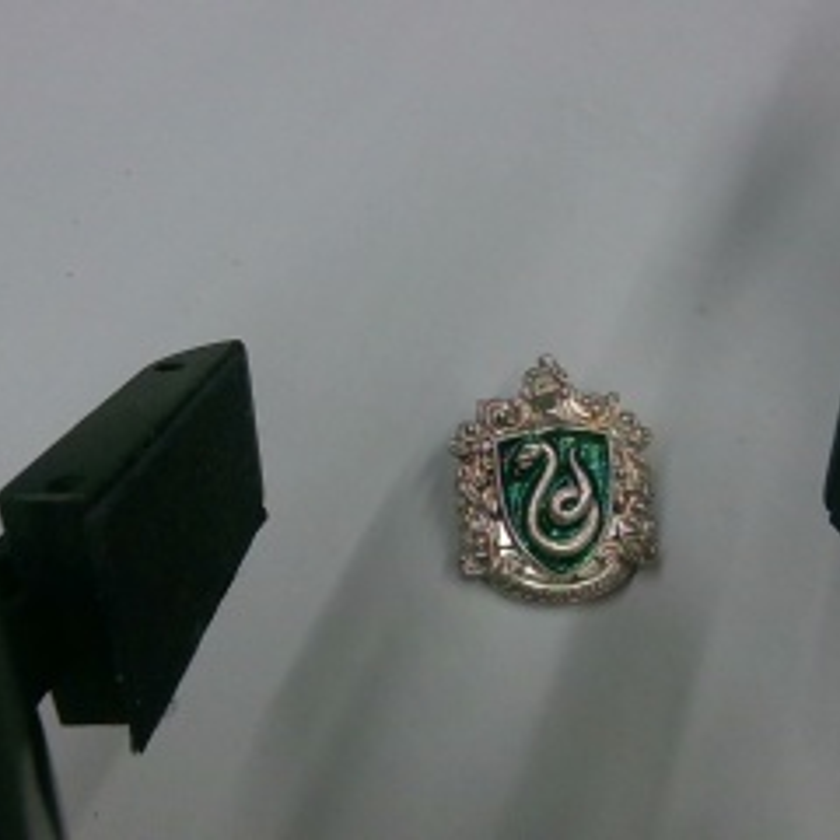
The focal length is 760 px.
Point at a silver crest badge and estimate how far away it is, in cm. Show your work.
Location: (547, 446)
Endpoints: (547, 358), (558, 599)
Size in the image = √((558 - 547)² + (599 - 358)²) = 241 px
True size ≈ 4.0 cm
Distance from the camera = focal length × true size / size in the image = 760 × 4.0 / 241 = 12.6 cm
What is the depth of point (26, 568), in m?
0.065
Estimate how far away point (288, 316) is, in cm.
15.0
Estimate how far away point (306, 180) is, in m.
0.168
